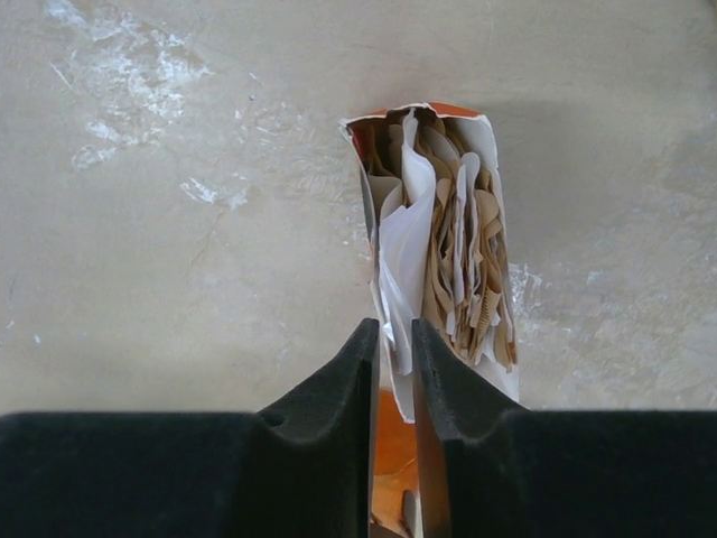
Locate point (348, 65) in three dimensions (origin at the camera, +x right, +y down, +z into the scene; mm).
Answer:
(-5, -125, 301)

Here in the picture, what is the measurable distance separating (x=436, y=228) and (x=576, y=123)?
6.67 inches

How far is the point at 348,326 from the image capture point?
14.02 inches

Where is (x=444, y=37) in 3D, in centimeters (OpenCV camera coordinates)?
(5.2, -13.9, 28.9)

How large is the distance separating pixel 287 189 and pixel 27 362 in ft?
0.837

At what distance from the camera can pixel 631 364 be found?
338 millimetres

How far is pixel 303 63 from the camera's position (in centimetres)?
30.4

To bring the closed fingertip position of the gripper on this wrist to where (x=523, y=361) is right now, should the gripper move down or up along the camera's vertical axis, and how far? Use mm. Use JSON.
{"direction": "down", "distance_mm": 50}

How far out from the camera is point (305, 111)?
0.313 meters

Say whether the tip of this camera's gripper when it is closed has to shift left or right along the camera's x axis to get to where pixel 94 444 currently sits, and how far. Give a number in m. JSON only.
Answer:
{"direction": "left", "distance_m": 0.029}

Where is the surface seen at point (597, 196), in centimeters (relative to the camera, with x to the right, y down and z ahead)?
(15.6, -4.7, 30.5)

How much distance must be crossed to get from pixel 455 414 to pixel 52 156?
361 mm

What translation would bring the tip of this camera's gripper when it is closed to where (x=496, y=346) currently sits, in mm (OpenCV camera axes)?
(48, 16, 54)

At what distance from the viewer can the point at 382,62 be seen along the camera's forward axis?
0.978ft

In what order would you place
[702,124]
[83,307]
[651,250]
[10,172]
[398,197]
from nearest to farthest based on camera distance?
1. [398,197]
2. [702,124]
3. [651,250]
4. [10,172]
5. [83,307]

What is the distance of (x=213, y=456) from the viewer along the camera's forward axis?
0.033m

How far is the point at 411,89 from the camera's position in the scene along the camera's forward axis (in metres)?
0.301

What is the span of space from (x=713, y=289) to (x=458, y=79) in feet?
0.741

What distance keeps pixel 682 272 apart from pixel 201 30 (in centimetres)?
35.0

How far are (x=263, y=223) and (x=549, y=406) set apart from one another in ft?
0.819

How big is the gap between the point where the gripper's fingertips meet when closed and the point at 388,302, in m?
0.033

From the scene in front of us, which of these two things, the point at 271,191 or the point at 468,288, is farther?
the point at 271,191

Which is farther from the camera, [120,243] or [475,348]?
[120,243]

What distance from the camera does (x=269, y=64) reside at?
1.007ft

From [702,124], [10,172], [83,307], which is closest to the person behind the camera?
[702,124]

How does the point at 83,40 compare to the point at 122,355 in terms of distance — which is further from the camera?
the point at 122,355

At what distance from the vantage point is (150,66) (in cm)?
31.7
